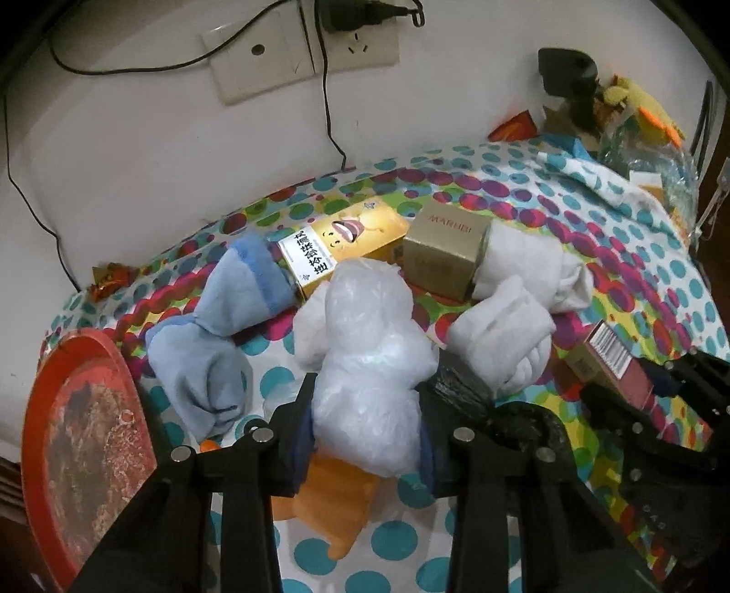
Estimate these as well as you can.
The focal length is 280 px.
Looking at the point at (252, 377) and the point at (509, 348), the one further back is the point at (252, 377).
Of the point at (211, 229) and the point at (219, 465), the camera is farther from the point at (211, 229).
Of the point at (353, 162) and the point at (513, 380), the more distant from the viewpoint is the point at (353, 162).
